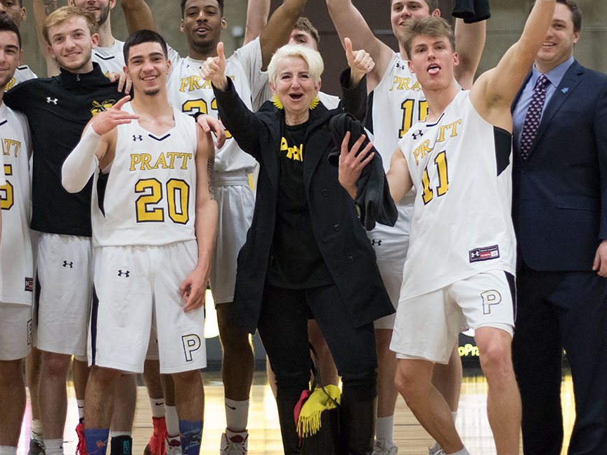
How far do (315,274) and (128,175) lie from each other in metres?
0.83

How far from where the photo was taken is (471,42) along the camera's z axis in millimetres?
5100

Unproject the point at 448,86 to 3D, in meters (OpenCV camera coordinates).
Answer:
(0.55, -0.54, 4.59)

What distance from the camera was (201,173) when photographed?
4.81 m

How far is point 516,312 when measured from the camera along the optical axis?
4.68 metres

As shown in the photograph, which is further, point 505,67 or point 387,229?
point 387,229

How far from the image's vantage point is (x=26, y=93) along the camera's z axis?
4.96 metres

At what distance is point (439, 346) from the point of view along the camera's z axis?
4.38 metres

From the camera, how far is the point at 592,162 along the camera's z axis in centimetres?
465

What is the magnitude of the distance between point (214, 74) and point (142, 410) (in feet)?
12.7

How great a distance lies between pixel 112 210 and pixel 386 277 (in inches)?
46.7

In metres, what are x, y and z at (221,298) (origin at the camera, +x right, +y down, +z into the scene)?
(-0.34, 0.30, 5.05)

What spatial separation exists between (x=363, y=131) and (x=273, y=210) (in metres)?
0.48

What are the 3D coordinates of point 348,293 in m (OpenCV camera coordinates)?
(0.17, 0.25, 4.61)

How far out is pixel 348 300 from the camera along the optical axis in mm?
4613

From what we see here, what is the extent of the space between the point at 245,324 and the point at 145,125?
2.89ft

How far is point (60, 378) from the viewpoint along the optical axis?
4.85 m

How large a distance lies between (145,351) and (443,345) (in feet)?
3.76

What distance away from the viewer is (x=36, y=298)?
493 centimetres
